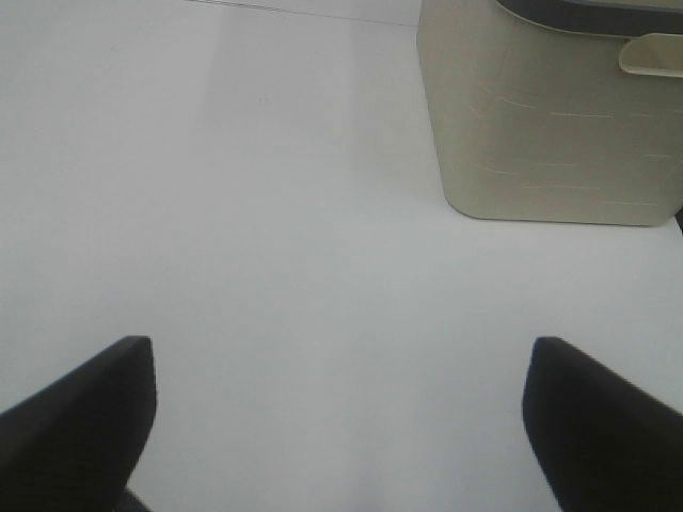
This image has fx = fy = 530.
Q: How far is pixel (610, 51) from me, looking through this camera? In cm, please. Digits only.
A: 33.2
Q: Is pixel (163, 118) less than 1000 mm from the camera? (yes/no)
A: Yes.
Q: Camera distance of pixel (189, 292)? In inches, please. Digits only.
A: 15.9
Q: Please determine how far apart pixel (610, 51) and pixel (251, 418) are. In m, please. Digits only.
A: 0.323
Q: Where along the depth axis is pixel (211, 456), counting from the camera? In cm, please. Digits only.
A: 33.2
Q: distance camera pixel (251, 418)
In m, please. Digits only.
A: 0.347
